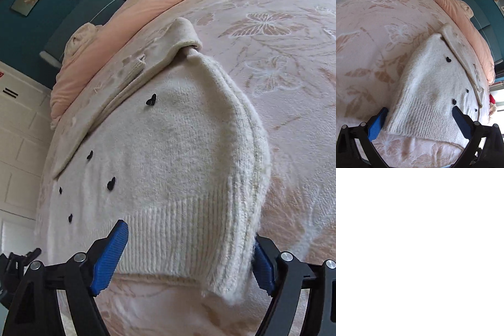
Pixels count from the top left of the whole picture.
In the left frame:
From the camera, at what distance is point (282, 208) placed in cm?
9.4

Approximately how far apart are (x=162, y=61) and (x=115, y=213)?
0.783 ft

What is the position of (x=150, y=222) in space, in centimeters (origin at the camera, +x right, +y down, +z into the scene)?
(-1.7, 4.9, 15.2)

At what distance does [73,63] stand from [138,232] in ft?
3.488

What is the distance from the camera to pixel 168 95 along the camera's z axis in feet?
0.687

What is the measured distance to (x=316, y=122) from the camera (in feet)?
0.307

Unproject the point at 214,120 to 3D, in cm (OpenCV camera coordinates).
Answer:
(4.1, -4.3, 14.6)

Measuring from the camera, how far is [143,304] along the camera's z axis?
0.435ft

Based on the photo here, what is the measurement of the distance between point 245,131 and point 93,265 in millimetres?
126

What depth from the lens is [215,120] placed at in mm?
145

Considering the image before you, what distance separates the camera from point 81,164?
324 mm

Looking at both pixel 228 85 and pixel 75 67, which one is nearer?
pixel 228 85

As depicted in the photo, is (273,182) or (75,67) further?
(75,67)

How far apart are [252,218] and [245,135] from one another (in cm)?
5.9

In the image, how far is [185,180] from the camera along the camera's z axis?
14.3 centimetres

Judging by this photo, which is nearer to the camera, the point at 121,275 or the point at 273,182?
the point at 273,182

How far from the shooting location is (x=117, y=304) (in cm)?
15.2

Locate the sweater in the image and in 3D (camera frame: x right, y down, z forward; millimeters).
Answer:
[175, 158], at (7, -9, 160)
